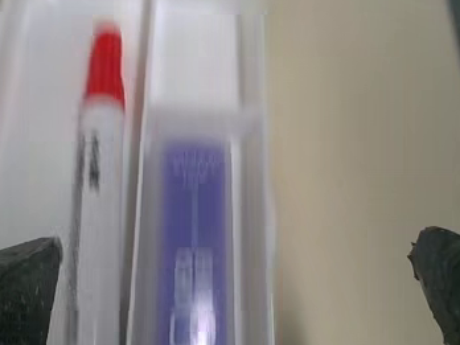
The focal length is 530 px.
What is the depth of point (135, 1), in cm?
19.5
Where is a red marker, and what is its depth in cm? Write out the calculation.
Location: (91, 272)
Edges: (71, 232), (122, 234)
Apparent size = √((122 − 71)² + (234 − 232)²) = 51 px
True size ≈ 1.5 cm
Distance from the camera = focal length × true size / apparent size = 530 × 1.5 / 51 = 15.6 cm
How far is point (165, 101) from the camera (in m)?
0.179
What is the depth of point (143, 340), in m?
0.138
